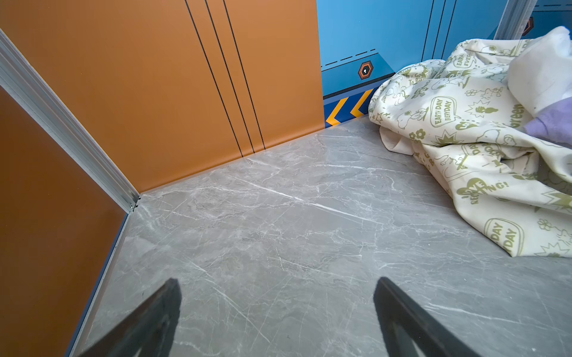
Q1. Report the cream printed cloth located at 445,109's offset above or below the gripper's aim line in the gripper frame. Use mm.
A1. up: 27 millimetres

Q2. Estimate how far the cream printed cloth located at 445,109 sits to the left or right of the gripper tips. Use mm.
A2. right: 295 millimetres

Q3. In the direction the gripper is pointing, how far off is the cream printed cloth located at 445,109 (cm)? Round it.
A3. 29 centimetres

